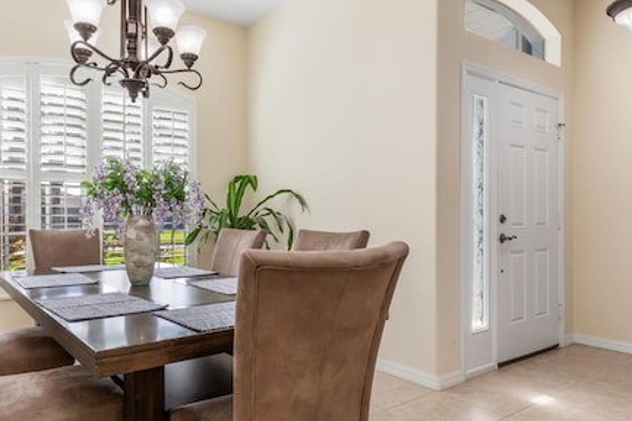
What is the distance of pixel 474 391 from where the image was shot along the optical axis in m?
3.09

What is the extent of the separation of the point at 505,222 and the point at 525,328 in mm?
871

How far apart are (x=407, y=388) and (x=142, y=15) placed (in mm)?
2758

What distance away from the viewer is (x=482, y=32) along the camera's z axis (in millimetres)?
4083

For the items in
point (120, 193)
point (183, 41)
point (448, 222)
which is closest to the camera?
point (120, 193)

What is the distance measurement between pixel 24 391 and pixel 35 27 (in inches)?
122

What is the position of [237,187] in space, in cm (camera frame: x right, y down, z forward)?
(-79, -23, 465)

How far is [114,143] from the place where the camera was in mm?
3889

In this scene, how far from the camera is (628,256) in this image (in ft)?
13.2

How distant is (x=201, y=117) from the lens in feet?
14.8

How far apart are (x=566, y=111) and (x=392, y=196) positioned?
1.98 meters

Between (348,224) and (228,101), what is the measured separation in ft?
6.38

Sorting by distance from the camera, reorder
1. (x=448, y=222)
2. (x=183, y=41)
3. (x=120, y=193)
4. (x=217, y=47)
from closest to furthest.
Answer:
1. (x=120, y=193)
2. (x=183, y=41)
3. (x=448, y=222)
4. (x=217, y=47)

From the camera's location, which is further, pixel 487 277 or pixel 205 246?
pixel 205 246

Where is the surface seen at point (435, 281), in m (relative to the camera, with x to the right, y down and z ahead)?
(0.76, 0.46, 3.12)

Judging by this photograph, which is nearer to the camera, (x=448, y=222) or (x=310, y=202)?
(x=448, y=222)

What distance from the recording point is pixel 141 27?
2.44 m

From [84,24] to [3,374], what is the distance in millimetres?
1691

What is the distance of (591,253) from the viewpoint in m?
4.26

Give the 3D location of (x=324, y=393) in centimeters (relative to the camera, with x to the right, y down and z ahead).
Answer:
(2, 52, 131)

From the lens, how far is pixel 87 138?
3743 mm

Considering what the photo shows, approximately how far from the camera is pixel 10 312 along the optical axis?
3.34 m

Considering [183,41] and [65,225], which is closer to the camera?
[183,41]
